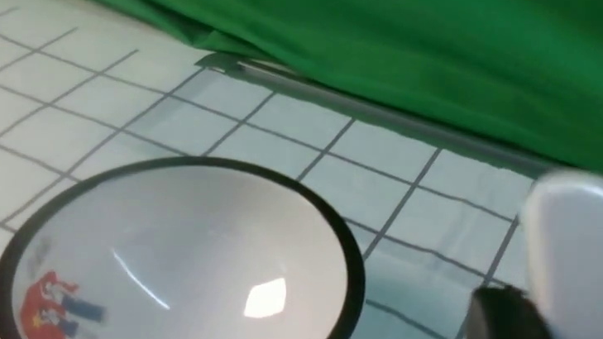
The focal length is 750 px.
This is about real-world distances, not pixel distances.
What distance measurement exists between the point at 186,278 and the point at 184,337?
0.024 m

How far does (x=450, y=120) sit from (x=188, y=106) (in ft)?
0.451

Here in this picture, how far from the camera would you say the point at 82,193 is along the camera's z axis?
0.261 m

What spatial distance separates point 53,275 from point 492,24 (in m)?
0.232

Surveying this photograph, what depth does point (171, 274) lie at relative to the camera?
0.879 ft

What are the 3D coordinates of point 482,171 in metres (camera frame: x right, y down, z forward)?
(0.087, 0.001, 0.362)

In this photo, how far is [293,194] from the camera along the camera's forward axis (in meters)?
0.265

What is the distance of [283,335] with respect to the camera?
23.3cm

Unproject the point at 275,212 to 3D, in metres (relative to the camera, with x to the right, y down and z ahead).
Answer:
(-0.009, 0.015, 0.266)

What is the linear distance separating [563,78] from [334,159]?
0.114 meters

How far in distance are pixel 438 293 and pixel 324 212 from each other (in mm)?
72

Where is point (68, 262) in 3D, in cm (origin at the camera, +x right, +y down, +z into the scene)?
(-7.8, 3.1, 25.3)

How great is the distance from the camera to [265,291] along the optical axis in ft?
0.844

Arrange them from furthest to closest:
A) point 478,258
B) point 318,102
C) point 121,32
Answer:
1. point 121,32
2. point 318,102
3. point 478,258

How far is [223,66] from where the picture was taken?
42.9 centimetres

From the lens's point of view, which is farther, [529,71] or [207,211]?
[529,71]

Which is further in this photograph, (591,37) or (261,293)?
(591,37)

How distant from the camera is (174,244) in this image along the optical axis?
272 millimetres

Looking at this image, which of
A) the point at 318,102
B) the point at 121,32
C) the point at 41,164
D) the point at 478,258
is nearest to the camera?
the point at 478,258

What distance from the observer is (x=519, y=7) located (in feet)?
1.161

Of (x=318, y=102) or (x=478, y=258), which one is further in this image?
(x=318, y=102)

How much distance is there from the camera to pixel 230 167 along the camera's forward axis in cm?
27.6
